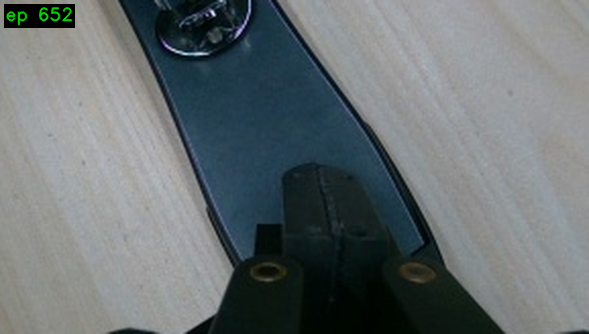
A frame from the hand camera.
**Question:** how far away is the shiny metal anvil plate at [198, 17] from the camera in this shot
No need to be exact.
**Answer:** 12 cm

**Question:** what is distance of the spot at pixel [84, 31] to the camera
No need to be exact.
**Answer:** 14 cm

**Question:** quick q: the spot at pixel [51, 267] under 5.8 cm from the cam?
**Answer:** nope

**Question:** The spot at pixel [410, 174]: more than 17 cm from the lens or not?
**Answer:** nope

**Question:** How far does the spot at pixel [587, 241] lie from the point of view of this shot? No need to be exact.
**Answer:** 12 cm

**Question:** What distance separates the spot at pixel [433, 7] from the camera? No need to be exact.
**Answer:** 14 cm

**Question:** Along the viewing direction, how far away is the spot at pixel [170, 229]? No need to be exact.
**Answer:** 13 cm

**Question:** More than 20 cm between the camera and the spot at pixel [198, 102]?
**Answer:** nope

